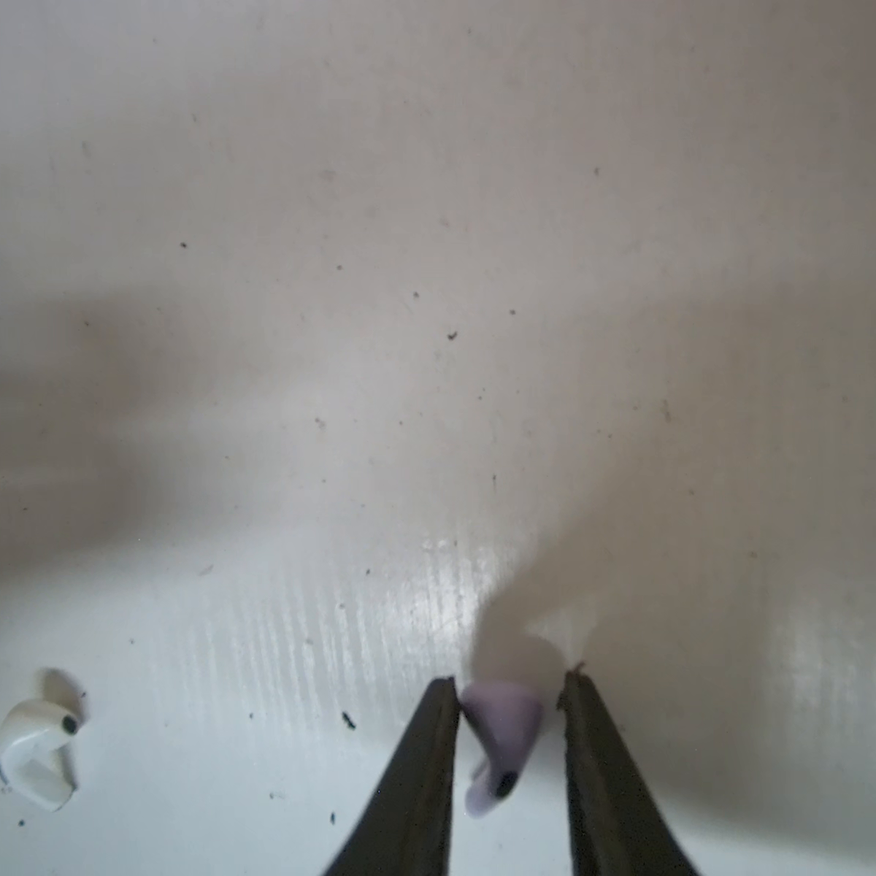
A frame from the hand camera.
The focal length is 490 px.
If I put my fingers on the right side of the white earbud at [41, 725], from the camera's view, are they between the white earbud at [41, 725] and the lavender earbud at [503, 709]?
Yes
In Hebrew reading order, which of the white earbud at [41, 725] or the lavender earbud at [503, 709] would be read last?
The white earbud
